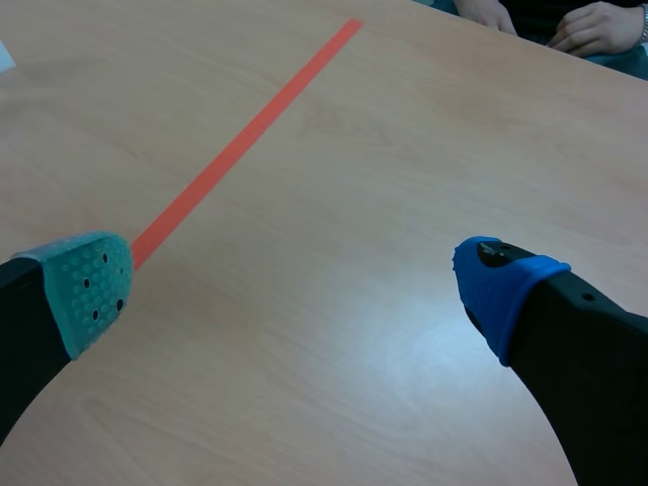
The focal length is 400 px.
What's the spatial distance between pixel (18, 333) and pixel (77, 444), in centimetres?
23.6

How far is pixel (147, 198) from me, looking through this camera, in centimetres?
35.4

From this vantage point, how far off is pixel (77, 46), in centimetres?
45.3

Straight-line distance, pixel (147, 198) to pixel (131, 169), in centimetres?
4.0

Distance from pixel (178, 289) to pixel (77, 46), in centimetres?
34.6

